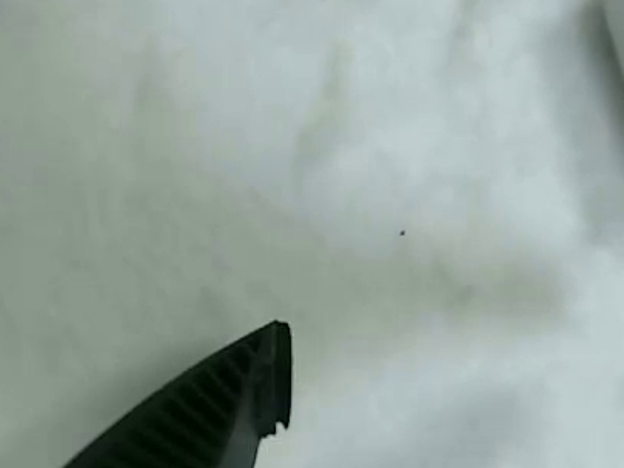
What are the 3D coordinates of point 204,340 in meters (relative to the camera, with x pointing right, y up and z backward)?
(-0.021, -0.021, -0.138)

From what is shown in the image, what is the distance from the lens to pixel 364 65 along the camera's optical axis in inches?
5.51

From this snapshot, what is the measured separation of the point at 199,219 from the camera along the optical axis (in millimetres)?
138

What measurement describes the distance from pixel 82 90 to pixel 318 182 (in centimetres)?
4.9

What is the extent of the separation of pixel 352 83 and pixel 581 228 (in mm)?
56

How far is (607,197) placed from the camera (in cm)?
14.3

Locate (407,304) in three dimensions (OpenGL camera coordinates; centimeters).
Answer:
(2.0, -1.4, -14.1)

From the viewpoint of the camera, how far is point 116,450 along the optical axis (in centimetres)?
9.5

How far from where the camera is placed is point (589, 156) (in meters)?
0.143

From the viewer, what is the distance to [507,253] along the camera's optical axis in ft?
0.465

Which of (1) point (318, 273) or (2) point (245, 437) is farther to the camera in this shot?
(1) point (318, 273)

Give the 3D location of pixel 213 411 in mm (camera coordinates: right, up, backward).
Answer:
(-15, -27, -104)

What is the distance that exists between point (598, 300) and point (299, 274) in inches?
2.46

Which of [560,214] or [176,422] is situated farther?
[560,214]

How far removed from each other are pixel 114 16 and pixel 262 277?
0.190 feet

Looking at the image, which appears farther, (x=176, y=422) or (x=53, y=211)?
(x=53, y=211)

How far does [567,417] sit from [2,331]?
0.378ft

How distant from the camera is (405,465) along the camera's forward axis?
0.462 ft

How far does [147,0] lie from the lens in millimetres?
138

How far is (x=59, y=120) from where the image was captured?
0.137 m
